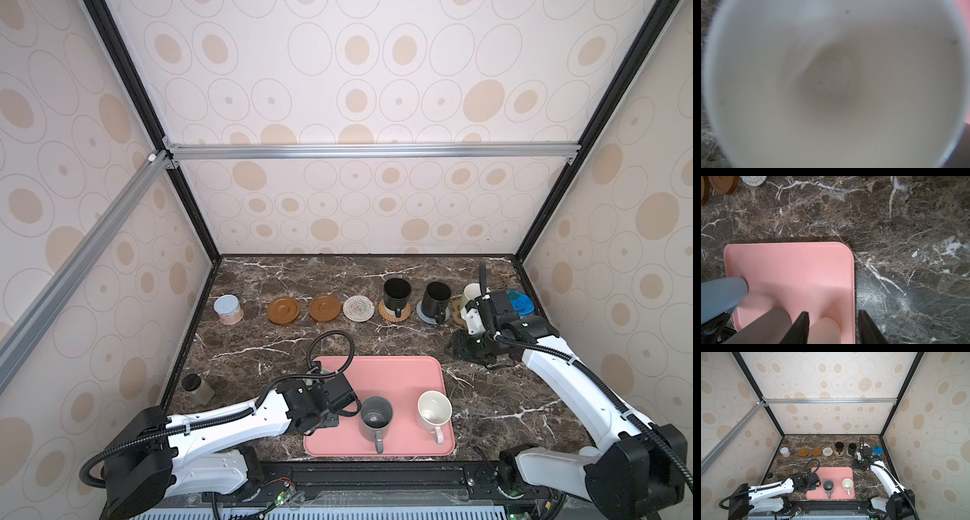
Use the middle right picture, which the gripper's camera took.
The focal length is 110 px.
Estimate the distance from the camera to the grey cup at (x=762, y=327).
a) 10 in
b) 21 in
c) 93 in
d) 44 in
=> a)
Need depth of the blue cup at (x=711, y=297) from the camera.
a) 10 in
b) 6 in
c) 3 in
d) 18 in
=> a)
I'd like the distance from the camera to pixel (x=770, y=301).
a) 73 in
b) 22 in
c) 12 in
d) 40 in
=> c)
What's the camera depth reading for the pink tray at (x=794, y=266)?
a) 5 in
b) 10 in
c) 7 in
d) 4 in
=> b)
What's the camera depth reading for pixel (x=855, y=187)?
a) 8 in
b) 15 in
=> a)
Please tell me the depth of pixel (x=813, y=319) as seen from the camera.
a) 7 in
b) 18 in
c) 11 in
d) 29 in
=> c)
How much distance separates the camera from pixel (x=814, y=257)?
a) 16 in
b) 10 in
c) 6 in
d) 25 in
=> b)
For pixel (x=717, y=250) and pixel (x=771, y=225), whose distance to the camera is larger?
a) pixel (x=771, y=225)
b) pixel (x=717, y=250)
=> b)
